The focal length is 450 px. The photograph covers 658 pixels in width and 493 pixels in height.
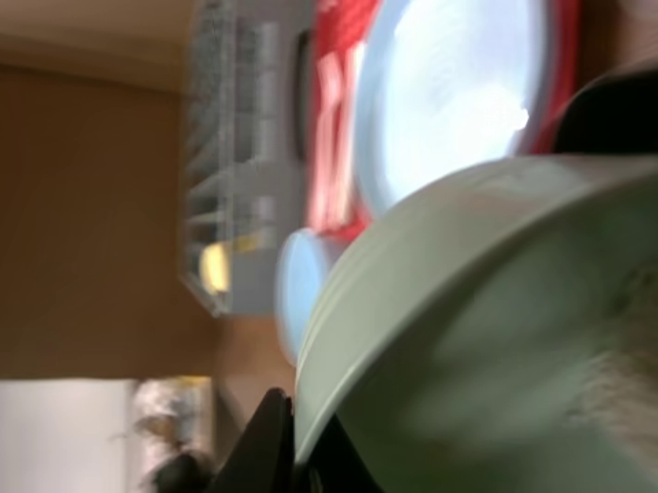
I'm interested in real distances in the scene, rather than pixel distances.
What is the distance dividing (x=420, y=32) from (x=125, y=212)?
0.868 meters

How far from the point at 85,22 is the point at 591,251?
109.3 centimetres

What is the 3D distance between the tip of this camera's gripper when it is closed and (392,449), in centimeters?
4.2

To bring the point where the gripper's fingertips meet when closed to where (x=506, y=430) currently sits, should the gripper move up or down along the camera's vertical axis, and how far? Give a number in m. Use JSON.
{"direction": "down", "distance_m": 0.018}

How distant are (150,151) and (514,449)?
1.037 meters

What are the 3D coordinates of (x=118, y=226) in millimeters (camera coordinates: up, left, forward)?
(46, 485, 988)

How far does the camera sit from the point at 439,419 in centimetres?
12.8

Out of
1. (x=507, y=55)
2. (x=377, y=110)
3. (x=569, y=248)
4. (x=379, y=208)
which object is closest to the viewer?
(x=569, y=248)

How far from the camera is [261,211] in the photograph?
1.565ft

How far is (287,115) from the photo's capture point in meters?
0.480

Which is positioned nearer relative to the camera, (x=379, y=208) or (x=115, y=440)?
(x=379, y=208)

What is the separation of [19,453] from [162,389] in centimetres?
92.8

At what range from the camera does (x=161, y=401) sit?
6.780 feet

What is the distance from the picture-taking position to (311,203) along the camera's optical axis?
480mm

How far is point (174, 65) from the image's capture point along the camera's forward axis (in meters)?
1.018

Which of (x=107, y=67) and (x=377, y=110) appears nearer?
(x=377, y=110)

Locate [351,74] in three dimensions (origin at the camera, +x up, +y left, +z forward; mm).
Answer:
(157, -20, 408)

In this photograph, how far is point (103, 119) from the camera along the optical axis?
38.28 inches

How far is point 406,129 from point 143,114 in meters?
0.862

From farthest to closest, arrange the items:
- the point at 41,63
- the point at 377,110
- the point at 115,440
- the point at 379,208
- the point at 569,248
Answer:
the point at 115,440 → the point at 41,63 → the point at 377,110 → the point at 379,208 → the point at 569,248

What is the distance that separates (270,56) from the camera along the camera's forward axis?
1.549 feet

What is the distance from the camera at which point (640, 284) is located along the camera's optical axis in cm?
11.6

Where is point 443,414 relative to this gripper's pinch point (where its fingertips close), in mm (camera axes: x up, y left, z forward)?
(-13, -40, 33)

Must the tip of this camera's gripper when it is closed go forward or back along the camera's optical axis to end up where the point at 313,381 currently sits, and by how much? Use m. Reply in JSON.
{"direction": "back", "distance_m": 0.018}

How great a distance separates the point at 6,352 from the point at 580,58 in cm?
112.2

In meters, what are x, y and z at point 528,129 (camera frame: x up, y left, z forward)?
(0.054, -0.091, 0.211)

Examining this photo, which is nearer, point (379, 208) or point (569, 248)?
point (569, 248)
